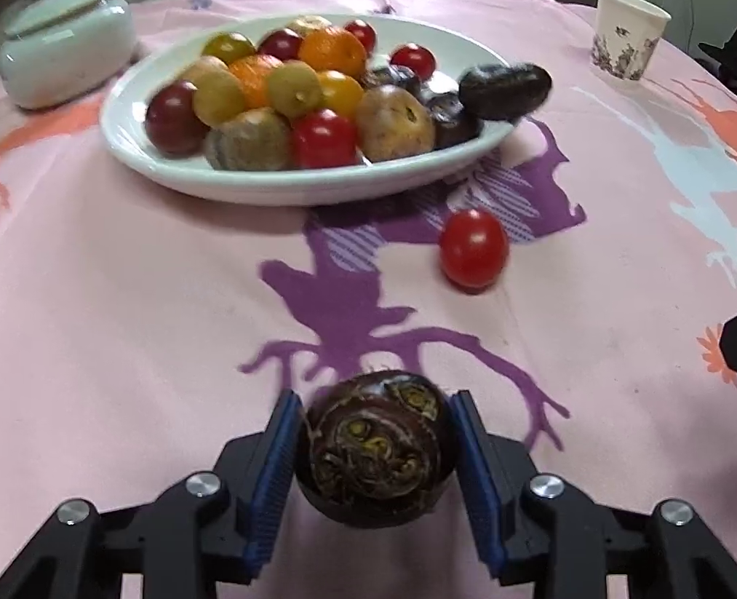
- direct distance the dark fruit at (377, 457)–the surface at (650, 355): 0.13 m.
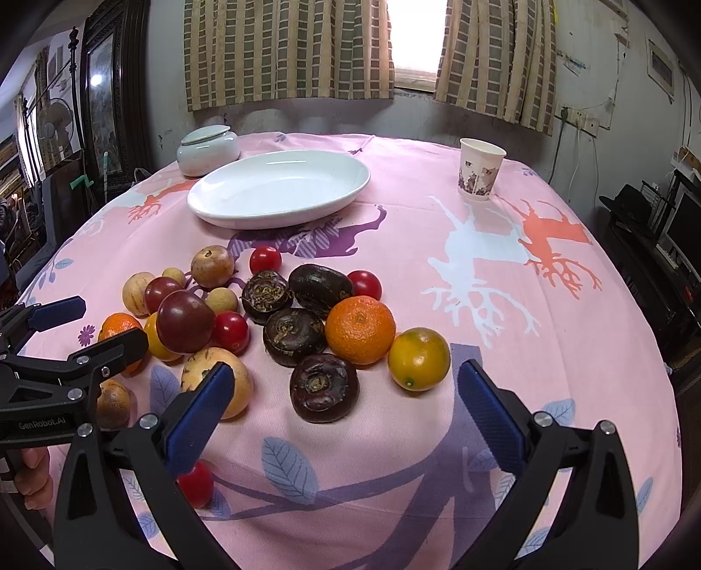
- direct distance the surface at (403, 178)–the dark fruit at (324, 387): 0.36 m.
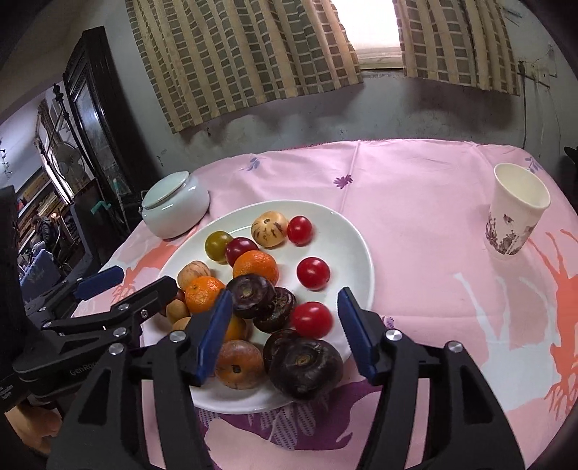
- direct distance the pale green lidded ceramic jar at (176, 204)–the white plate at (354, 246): 0.29 m.
